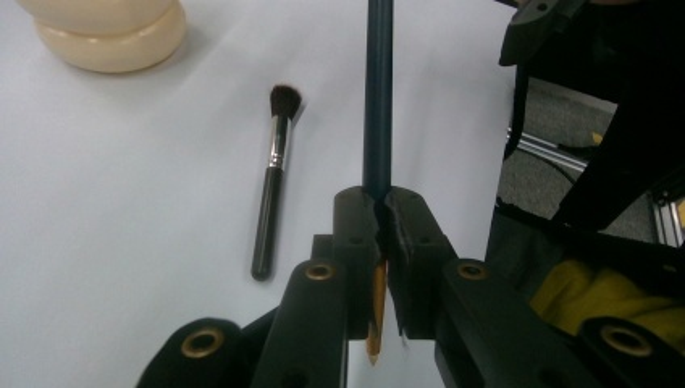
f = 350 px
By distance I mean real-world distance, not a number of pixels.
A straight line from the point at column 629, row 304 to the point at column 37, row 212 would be forty-two centimetres long.
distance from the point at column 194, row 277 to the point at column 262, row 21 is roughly twenty-five centimetres
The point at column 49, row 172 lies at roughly twenty-two centimetres from the camera.
